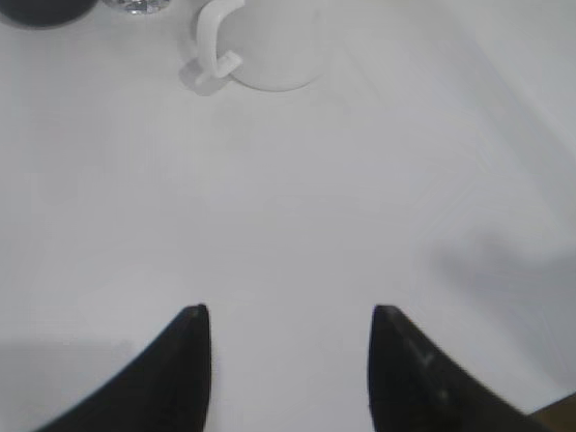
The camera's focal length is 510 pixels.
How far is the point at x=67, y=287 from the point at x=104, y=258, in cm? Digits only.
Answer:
2.5
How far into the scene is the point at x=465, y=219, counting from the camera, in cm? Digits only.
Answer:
33.0
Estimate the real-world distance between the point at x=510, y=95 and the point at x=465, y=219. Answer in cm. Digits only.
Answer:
12.3
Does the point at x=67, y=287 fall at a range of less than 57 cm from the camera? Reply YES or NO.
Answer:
YES.
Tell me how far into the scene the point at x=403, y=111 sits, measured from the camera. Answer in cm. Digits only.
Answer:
37.7
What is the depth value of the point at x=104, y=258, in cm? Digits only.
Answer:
30.0
